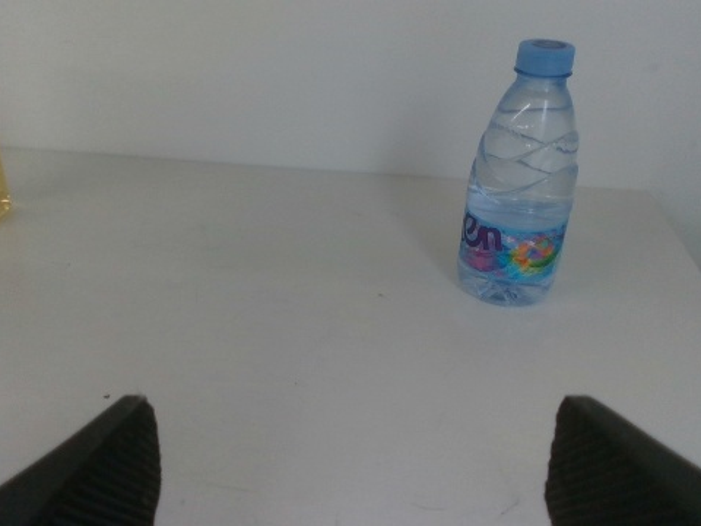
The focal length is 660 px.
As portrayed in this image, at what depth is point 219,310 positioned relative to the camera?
1.400 feet

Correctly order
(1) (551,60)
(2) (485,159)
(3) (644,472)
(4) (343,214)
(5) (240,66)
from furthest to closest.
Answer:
(5) (240,66) → (4) (343,214) → (2) (485,159) → (1) (551,60) → (3) (644,472)

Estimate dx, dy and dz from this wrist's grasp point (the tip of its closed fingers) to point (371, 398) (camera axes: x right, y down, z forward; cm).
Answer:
(1.0, 4.2, 24.3)

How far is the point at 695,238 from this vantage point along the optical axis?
0.63 metres

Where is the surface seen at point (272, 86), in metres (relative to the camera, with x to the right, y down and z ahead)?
(-0.072, -0.161, 0.605)

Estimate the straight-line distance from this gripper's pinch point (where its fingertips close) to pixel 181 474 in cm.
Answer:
21.9

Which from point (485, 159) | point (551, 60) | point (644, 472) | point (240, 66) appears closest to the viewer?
point (644, 472)

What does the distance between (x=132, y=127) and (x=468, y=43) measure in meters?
0.33

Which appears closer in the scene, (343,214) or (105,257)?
(105,257)

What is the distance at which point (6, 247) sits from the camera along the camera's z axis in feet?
1.60

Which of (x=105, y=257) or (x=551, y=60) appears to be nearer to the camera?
(x=551, y=60)

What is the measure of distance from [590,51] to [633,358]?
0.28m

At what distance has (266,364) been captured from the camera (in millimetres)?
382

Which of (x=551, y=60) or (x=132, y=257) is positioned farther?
(x=132, y=257)

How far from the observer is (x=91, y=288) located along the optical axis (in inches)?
17.52

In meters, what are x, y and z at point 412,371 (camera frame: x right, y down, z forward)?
(0.036, 0.063, 0.383)

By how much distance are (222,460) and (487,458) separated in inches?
5.06

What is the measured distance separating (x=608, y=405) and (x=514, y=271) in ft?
0.32

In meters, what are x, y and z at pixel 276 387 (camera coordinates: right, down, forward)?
(-0.041, 0.069, 0.365)

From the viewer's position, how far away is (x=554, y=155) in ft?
1.27

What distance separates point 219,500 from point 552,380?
0.647ft

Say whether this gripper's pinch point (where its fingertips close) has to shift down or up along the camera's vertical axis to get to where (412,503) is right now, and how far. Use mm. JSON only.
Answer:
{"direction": "down", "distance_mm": 77}

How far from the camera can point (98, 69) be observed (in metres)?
0.62

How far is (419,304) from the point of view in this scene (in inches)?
17.44

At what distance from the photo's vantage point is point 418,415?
0.35 meters

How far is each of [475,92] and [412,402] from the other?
329 millimetres

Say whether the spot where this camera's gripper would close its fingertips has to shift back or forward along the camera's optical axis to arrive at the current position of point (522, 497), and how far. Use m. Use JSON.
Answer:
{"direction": "forward", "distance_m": 0.188}
